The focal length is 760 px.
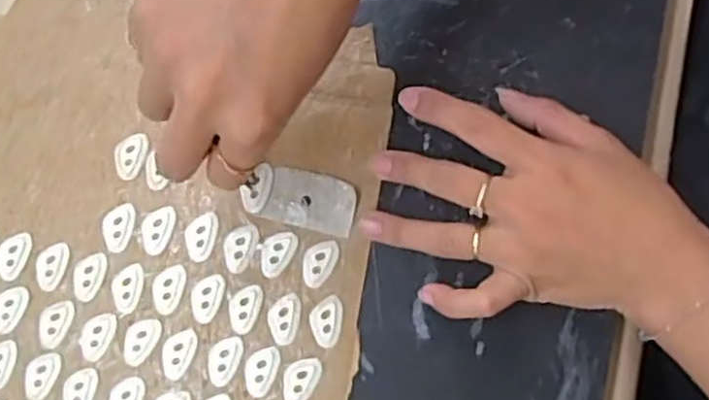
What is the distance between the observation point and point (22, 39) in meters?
0.43

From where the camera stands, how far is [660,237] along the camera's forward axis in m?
0.35

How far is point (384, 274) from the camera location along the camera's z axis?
39.3 centimetres

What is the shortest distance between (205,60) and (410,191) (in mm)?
146

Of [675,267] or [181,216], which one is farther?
[181,216]

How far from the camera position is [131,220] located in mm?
404

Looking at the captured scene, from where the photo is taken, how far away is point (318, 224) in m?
0.40

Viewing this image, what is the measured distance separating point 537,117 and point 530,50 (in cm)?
4.8

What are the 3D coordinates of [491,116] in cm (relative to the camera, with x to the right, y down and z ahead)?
(6.5, -3.9, 35.8)

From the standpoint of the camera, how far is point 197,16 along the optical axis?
0.29 m

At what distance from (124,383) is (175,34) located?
0.19m

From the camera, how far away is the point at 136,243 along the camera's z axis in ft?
1.32

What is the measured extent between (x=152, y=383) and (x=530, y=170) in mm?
218

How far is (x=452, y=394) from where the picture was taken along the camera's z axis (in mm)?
383

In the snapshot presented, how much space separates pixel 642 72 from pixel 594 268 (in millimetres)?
117

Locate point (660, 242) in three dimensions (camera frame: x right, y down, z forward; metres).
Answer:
(0.140, 0.019, 0.346)

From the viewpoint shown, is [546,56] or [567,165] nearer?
[567,165]

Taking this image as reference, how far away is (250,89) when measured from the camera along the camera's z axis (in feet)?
0.97

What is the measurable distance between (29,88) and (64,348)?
0.14 meters

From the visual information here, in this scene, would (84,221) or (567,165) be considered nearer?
(567,165)

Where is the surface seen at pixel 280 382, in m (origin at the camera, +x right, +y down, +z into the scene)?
(-0.037, 0.092, 0.385)
